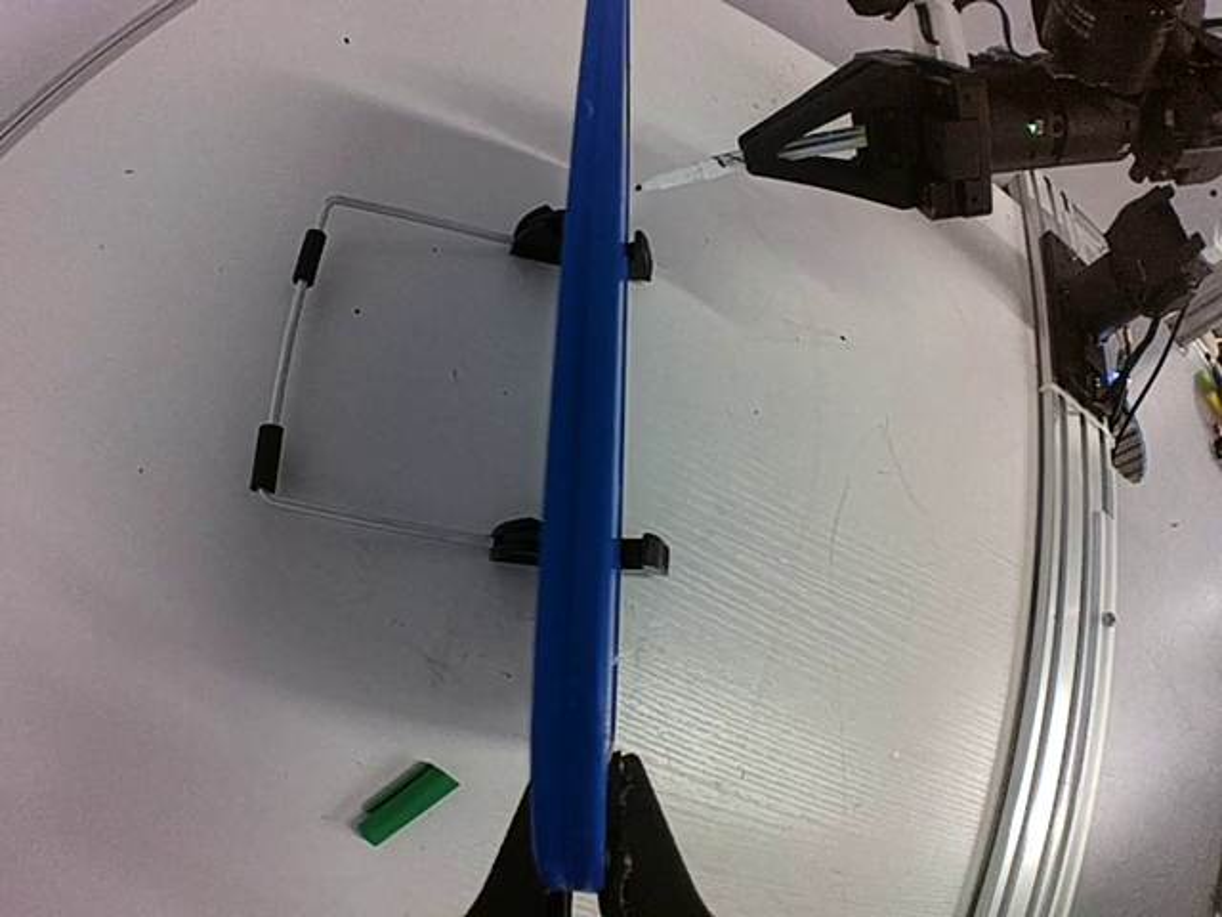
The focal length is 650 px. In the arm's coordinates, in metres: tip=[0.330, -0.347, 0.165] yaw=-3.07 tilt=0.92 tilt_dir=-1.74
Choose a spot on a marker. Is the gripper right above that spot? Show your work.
Marker: pixel (846, 138)
Spot straight below the gripper: (477, 746)
Gap right in the picture ≈ 0.129 m
Gap up in the picture ≈ 0.240 m
Picture right, in the arm's axes = (cos(yaw), sin(yaw)) = (cos(-3.07), sin(-3.07)) = (-0.997, -0.072)
Picture up, in the arm's axes = (-sin(yaw), cos(yaw)) = (0.072, -0.997)
Move = gap right × picture right + gap up × picture up = 0.129 × (-0.997, -0.072) + 0.240 × (0.072, -0.997) = (-0.111, -0.249) m
New position = tip + move = (0.330, -0.347) + (-0.111, -0.249) = (0.219, -0.596) m
Distance to move = √((-0.111)² + (-0.249)²) = 0.273 m
Lined up (within 0.02 m)? 0.273 ≥ 0.02, so no
